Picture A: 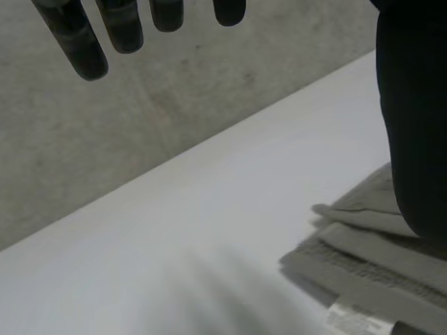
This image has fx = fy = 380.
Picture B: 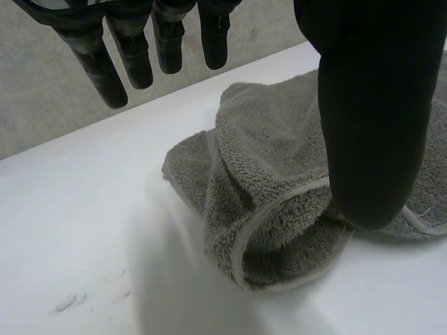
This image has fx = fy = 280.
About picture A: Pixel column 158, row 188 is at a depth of 636 millimeters.
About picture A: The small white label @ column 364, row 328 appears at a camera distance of 306 millimeters.
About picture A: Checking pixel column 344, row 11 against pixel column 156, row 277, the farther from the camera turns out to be pixel column 344, row 11.
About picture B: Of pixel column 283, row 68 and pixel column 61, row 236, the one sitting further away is pixel column 283, row 68.
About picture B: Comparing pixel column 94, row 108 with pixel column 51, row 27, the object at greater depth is pixel column 94, row 108.
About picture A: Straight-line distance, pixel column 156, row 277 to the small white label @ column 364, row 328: 237 millimeters.
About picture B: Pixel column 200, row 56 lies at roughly 736 millimeters from the camera.
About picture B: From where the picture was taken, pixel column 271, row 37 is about 794 millimeters away.
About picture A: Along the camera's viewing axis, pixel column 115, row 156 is 690 millimeters out.
